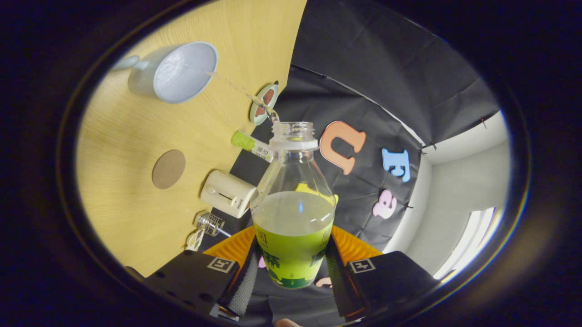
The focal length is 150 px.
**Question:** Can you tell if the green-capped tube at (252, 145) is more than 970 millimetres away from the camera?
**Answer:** nope

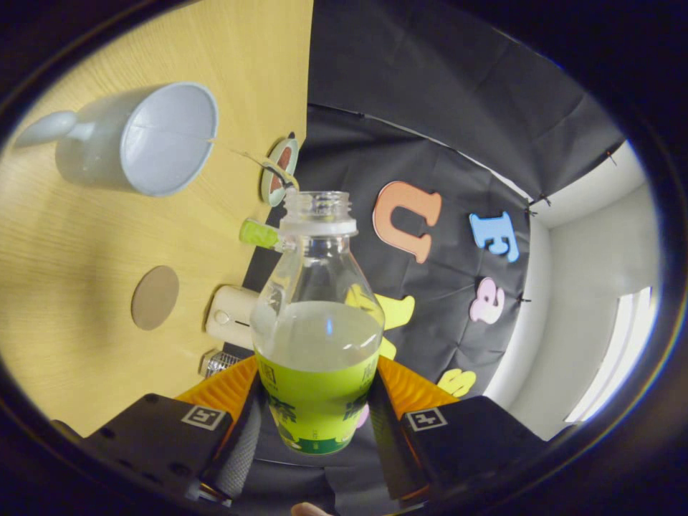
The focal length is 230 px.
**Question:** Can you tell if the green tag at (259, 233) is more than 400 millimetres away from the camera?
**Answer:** yep

